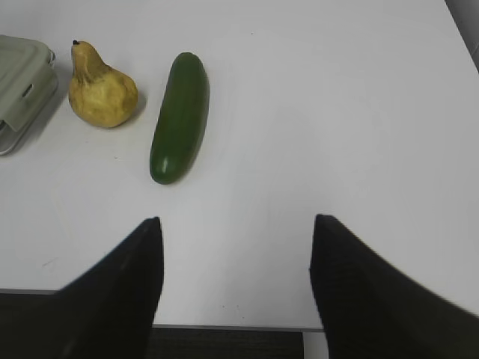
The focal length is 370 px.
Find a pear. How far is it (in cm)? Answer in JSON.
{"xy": [102, 93], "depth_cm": 38.2}
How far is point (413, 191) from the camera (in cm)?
38.0
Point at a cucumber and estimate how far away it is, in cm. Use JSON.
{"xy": [183, 112], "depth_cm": 39.0}
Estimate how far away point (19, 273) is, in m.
0.335
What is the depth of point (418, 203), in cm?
37.2
